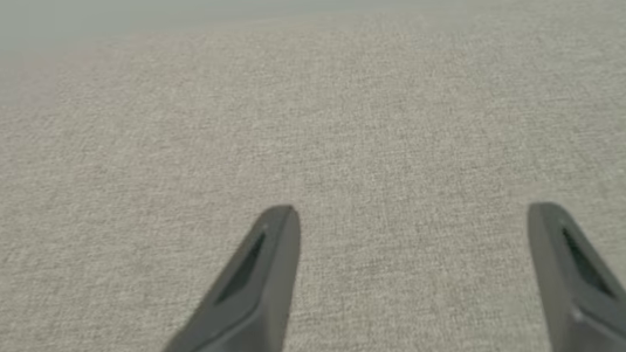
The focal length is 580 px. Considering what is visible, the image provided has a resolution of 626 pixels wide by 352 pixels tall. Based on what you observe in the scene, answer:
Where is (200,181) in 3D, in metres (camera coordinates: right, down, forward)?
(-0.045, 0.002, 0.251)

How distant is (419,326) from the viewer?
175 mm

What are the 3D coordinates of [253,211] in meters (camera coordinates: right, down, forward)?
(-0.022, 0.013, 0.229)

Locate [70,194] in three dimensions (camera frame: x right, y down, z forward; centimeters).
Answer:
(-9.9, 0.7, 26.5)

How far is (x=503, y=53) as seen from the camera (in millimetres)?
289

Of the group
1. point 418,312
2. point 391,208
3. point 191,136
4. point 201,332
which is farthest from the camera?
point 191,136

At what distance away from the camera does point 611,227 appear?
18.4 cm

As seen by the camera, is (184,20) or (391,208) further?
(184,20)

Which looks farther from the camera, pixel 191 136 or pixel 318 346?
pixel 191 136

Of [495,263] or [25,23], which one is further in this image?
[25,23]

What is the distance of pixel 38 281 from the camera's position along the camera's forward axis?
0.746ft

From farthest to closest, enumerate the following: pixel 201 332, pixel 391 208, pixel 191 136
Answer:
pixel 191 136 > pixel 391 208 > pixel 201 332

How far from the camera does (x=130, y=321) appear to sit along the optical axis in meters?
0.203

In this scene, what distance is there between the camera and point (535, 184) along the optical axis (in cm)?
20.7

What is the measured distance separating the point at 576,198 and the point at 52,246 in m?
0.196

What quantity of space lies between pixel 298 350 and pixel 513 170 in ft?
0.336

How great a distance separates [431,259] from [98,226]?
13.1 centimetres

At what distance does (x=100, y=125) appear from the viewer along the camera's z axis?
308 millimetres

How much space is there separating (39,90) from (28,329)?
192 mm

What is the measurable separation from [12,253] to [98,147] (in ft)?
0.213

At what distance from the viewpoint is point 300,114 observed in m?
0.277

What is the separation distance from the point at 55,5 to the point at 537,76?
1.869 feet

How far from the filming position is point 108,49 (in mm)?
409
